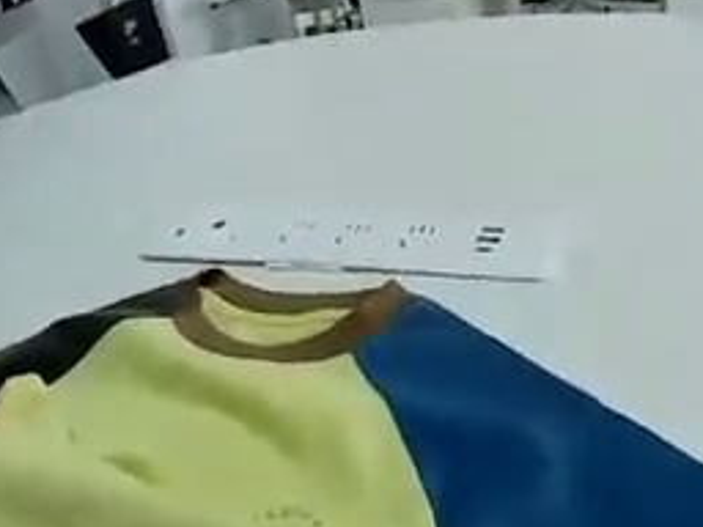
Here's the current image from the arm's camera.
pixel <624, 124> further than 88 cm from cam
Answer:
No.
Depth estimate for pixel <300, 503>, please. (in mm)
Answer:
Pixel <300, 503> sits about 197 mm away.
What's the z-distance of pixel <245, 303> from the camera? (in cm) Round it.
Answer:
Depth: 32 cm.
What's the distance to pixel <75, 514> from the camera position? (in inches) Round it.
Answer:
Close to 7 in.
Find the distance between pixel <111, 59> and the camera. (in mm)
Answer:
I'd say 2293 mm.
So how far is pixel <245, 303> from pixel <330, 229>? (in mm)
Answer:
Best guess: 79 mm.
